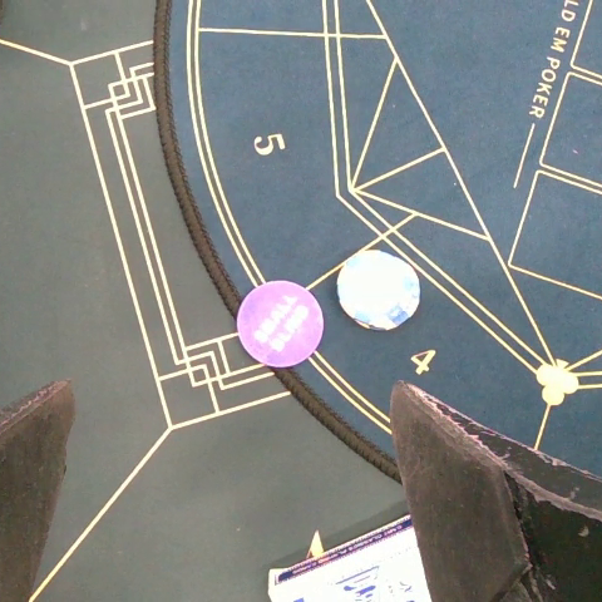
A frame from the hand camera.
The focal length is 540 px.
Operator: If the image were mirrored left-to-right, which side would the chip near <379, 294> be on relative to the purple-blue disc, left or right?
1: left
2: right
Robot: 1
Operator: After swapping the positions of the purple-blue disc and the chip near <379, 294> in an editor, which side of the chip near <379, 294> is the purple-blue disc on, left or right?
1: right
2: left
Robot: 1
